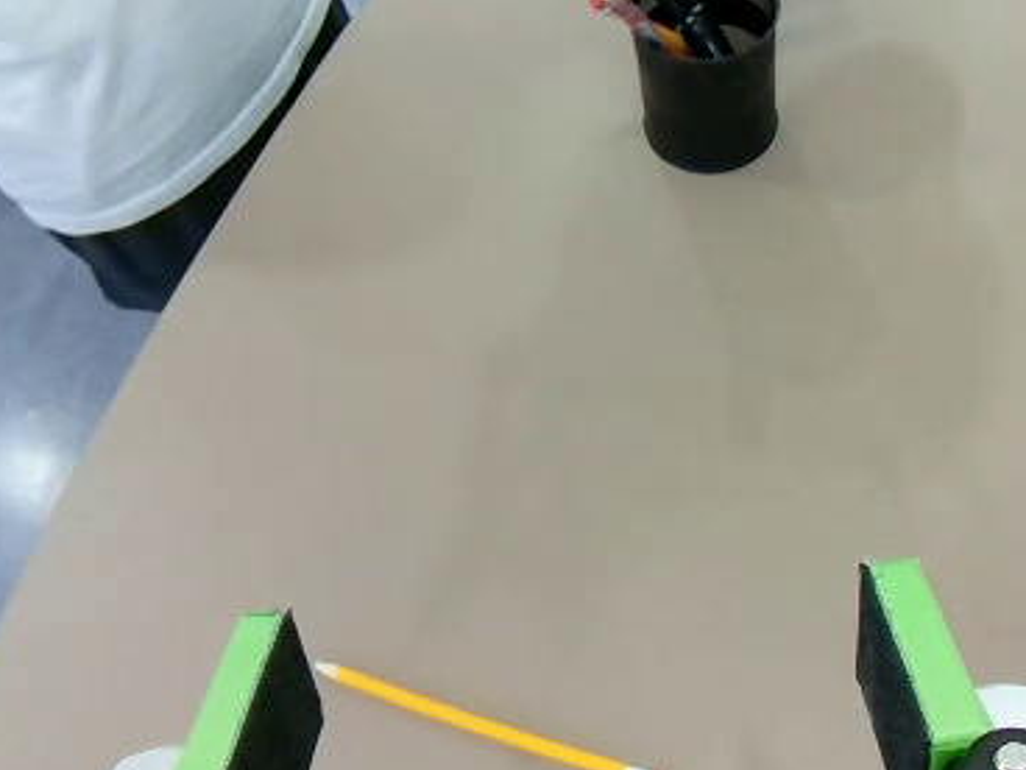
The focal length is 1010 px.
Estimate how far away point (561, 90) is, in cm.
63.9
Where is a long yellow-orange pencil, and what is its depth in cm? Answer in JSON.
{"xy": [355, 679], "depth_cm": 48.0}
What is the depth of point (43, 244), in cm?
192.8
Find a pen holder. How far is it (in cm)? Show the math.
Position in the image: (709, 107)
Edges: (639, 61), (773, 64)
Size in the image = √((773 - 639)² + (64 - 61)²) = 134 px
Actual size ≈ 7.3 cm
Distance from the camera = focal length · actual size / size in the image = 1010 · 7.3 / 134 = 55.0 cm
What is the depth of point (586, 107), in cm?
62.9
